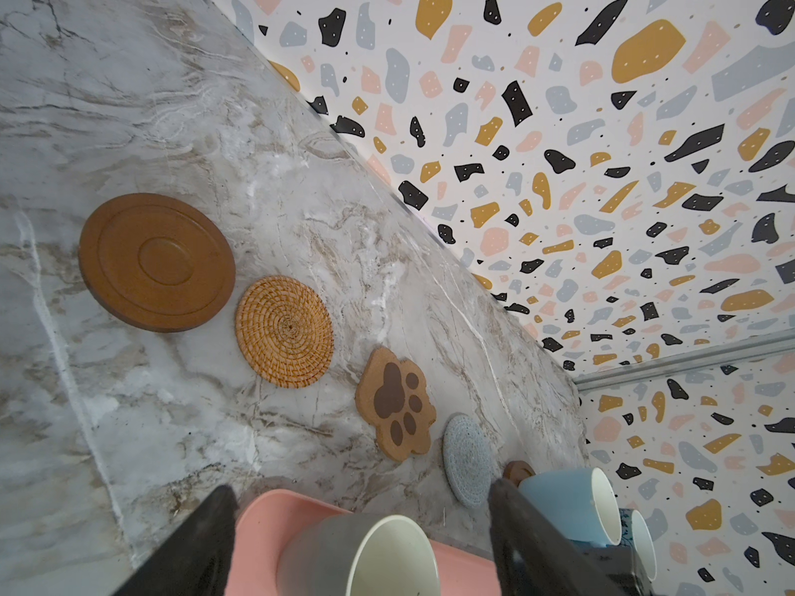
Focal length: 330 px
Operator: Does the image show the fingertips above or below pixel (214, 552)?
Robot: The fingertips appear above pixel (214, 552) in the image.
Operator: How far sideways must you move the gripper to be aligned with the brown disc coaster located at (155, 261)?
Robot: 0.158 meters left to line up with the brown disc coaster located at (155, 261).
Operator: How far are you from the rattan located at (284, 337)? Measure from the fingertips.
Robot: 0.242 meters in a straight line.
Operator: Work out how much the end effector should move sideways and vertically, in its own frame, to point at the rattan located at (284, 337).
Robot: The sideways and vertical offset from the gripper's axis to the rattan located at (284, 337) is 0.069 meters left and 0.076 meters down.
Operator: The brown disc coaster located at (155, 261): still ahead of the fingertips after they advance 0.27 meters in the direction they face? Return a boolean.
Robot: false
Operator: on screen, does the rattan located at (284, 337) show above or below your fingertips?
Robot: In the image, the rattan located at (284, 337) is above the fingertips.
